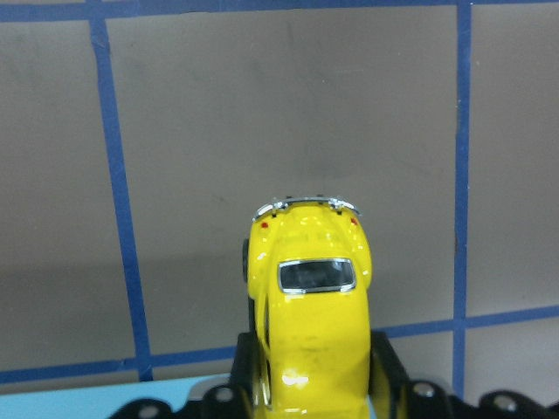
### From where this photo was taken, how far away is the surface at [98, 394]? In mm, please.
278mm.

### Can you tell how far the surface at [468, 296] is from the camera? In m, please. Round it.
0.31m.

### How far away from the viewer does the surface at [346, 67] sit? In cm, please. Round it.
27cm.

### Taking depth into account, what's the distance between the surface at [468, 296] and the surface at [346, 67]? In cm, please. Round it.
20cm.

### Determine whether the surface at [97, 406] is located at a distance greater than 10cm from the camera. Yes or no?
Yes.

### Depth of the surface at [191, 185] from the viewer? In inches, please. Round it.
11in.

